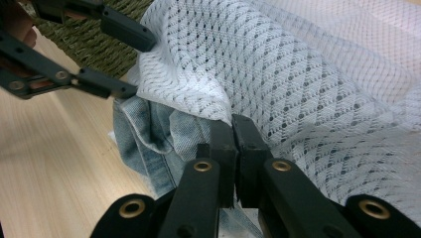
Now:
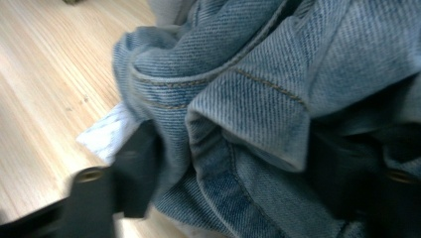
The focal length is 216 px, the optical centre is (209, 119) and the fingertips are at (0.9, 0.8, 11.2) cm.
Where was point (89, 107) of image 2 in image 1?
[112, 152]
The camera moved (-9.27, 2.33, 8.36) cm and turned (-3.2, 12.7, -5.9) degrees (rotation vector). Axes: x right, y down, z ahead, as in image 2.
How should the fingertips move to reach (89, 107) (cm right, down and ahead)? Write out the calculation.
Match in image 1: (112, 152)
Lens distortion: small
Without the rotation = (112, 152) rotated by (3.2, -12.7, 5.9) degrees = (45, 129)
Parallax in x = 45 - 89 = -44 px
Pixels from centre = 45 - 209 = -164 px
Depth = (focal length × move right - pixels from centre × move ahead) / parallax = (216 × (-9.27) - (-164) × 8.36) / (-44) = (-2002.32 - (-1371.04)) / (-44) = -631.28 / (-44) = 14.3 cm
Right of the camera = (x - centre x) × depth / focal length = (89 - 209) × 14.3 / 216 = -7.9 cm
Down from the camera = (y - centre y) × depth / focal length = (107 - 119) × 14.3 / 216 = -0.8 cm
Offset = (right, down, depth) - fingertips = (-7.9, -0.8, 14.3) - (0.9, 0.8, 11.2) = (-8.8, -1.6, 3.1) cm
Is that point where the fingertips would close? no
